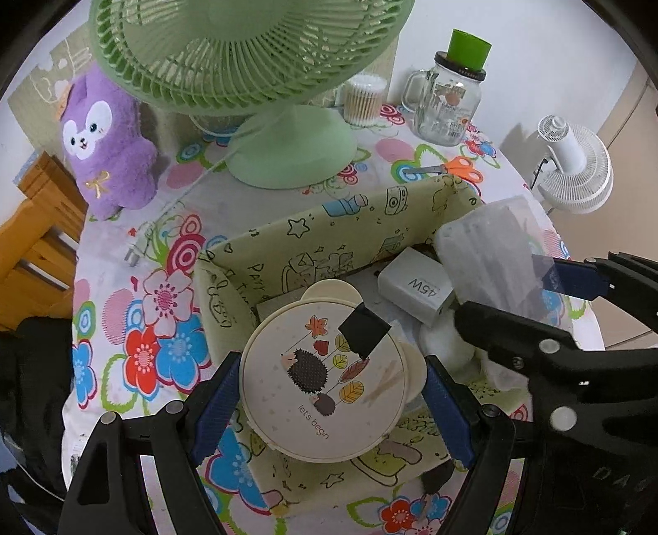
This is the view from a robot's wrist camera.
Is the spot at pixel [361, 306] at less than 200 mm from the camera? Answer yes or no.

yes

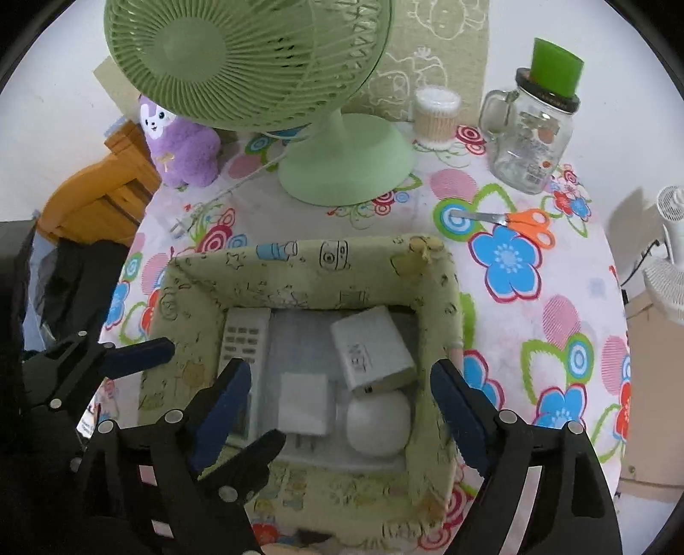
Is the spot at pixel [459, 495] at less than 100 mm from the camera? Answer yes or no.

no

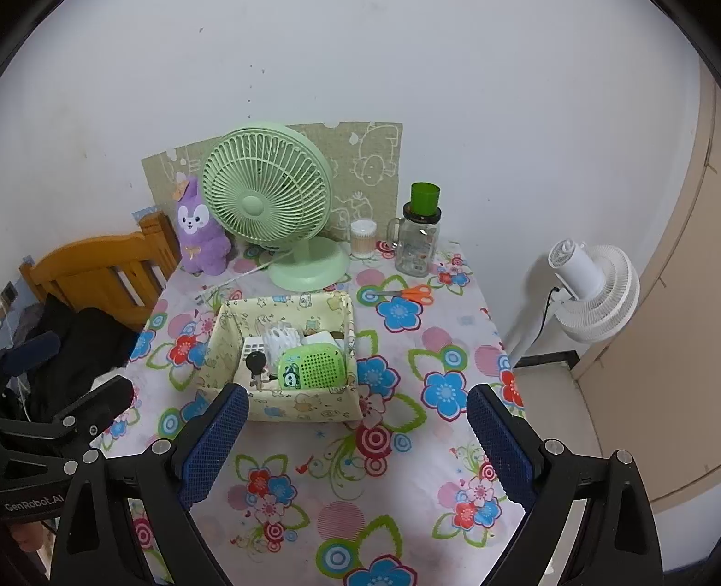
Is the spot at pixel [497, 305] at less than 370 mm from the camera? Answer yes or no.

no

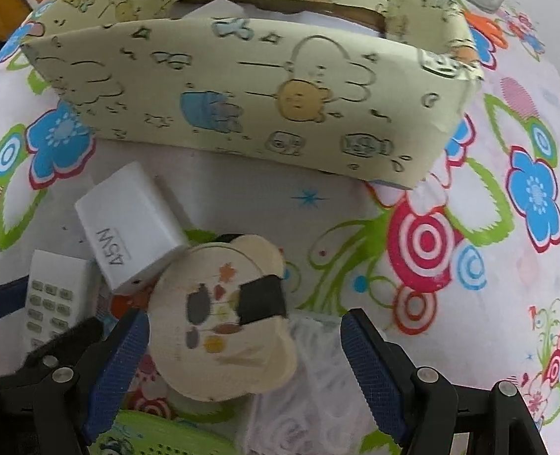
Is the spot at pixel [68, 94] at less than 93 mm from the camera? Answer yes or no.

no

